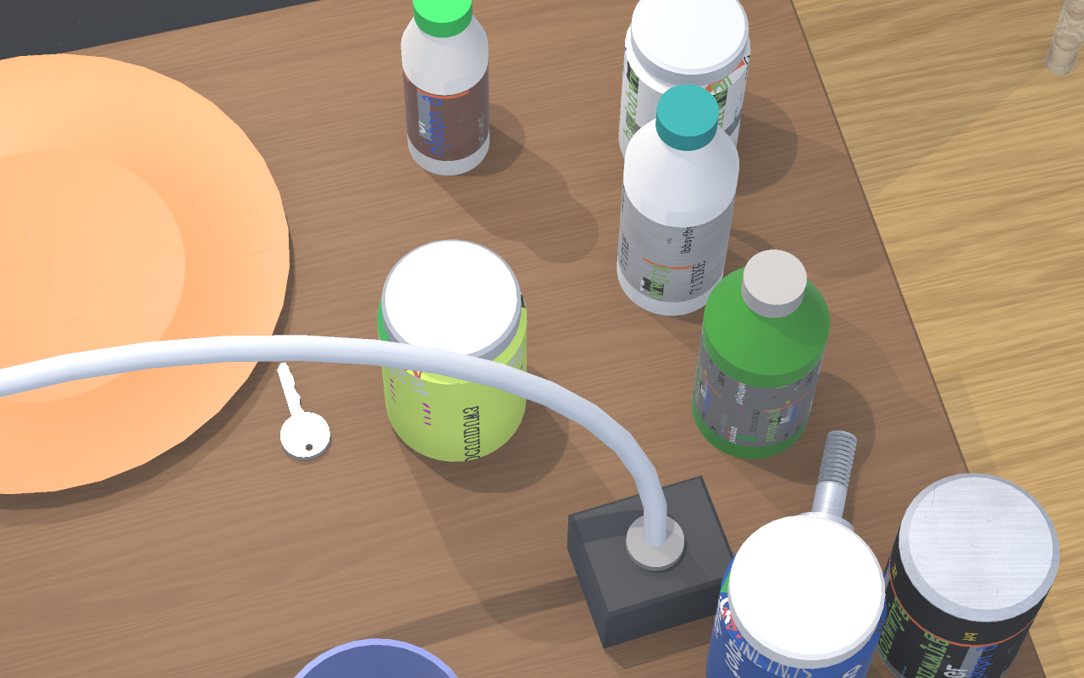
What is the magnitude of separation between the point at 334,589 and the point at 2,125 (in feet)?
1.083

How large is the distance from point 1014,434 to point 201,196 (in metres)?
1.067

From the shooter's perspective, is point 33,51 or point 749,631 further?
point 33,51

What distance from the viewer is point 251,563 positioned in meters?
1.233

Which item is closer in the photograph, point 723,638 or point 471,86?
point 723,638

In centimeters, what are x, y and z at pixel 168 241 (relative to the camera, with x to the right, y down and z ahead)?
(-20.1, -5.3, 131.6)

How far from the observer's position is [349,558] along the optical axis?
4.052 ft

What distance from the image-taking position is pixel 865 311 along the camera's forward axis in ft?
4.279

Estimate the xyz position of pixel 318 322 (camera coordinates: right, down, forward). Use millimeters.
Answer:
(-119, -9, 1298)

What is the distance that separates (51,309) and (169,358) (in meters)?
0.300

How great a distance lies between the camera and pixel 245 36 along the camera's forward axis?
1.383 m

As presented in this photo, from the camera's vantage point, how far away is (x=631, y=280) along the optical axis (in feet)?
4.227

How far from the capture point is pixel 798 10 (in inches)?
94.44

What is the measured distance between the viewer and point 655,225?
1224mm

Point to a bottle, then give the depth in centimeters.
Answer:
(445, 86), 126.5 centimeters

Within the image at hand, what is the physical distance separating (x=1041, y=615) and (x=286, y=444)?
103.0 cm

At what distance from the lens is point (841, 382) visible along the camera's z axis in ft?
4.213
